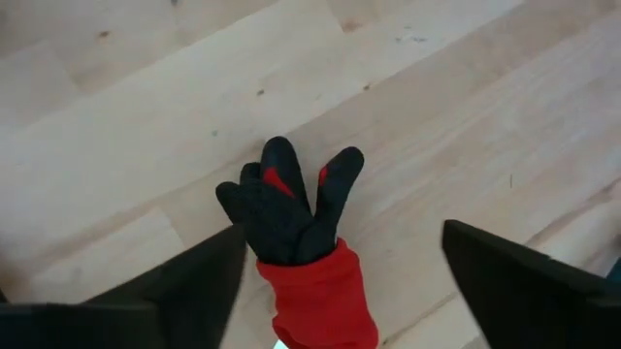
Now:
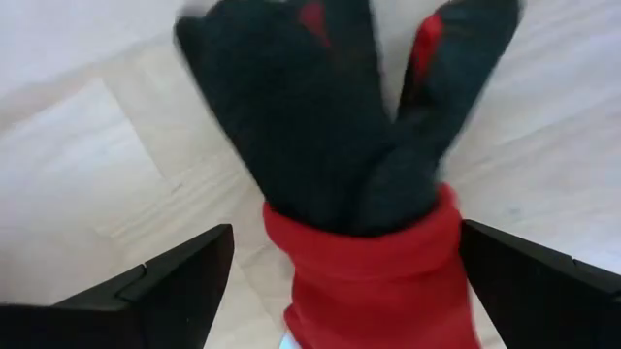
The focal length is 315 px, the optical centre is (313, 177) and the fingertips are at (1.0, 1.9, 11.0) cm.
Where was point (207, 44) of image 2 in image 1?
[232, 198]
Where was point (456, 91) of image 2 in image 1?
[337, 197]
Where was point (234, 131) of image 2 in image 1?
[243, 230]
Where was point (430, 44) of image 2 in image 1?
[322, 180]
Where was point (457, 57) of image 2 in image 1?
[334, 184]
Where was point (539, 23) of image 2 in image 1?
[375, 161]
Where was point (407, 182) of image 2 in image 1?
[320, 238]
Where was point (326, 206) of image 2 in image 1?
[284, 256]
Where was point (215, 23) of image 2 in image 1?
[237, 190]
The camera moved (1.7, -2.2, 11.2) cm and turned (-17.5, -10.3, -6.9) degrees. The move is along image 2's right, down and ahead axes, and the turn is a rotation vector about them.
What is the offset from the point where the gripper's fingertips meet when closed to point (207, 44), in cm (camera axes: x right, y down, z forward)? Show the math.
In image 1: (232, 198)
Lens distortion: small
Corrected for the turn = (232, 198) rotated by (17.5, 10.3, 6.9) degrees = (293, 94)
Shift in x = 293 - 207 = 86 px
Pixels from centre = 293 - 313 = -20 px
Depth = (focal length * move right - pixels from centre * move ahead) / shift = (315 * 1.7 - (-20) * 11.2) / 86 = (535.5 - (-224)) / 86 = 759.5 / 86 = 8.8 cm
Right of the camera = (x - centre x) * depth / focal length = (207 - 313) * 8.8 / 315 = -3.0 cm
Down from the camera = (y - centre y) * depth / focal length = (44 - 177) * 8.8 / 315 = -3.7 cm
Offset = (right, down, depth) - fingertips = (-3.0, -3.7, 8.8) - (1.0, 1.9, 11.0) = (-4.0, -5.6, -2.2) cm
Between the fingers? no
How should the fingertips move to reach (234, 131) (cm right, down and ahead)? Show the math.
In image 1: (243, 230)
Lens distortion: small
Corrected for the turn = (243, 230) rotated by (17.5, 10.3, 6.9) degrees = (301, 128)
Shift in x = 301 - 234 = 67 px
Pixels from centre = 301 - 313 = -12 px
Depth = (focal length * move right - pixels from centre * move ahead) / shift = (315 * 1.7 - (-12) * 11.2) / 67 = (535.5 - (-134.4)) / 67 = 669.9 / 67 = 10.0 cm
Right of the camera = (x - centre x) * depth / focal length = (234 - 313) * 10.0 / 315 = -2.5 cm
Down from the camera = (y - centre y) * depth / focal length = (131 - 177) * 10.0 / 315 = -1.5 cm
Offset = (right, down, depth) - fingertips = (-2.5, -1.5, 10.0) - (1.0, 1.9, 11.0) = (-3.5, -3.4, -1.0) cm
Between the fingers? no
